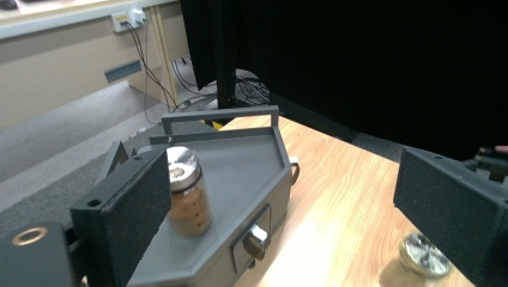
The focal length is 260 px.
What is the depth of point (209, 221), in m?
0.383
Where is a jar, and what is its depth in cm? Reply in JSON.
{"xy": [187, 197], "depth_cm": 33.5}
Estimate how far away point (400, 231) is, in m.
0.515
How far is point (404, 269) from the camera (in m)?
0.415
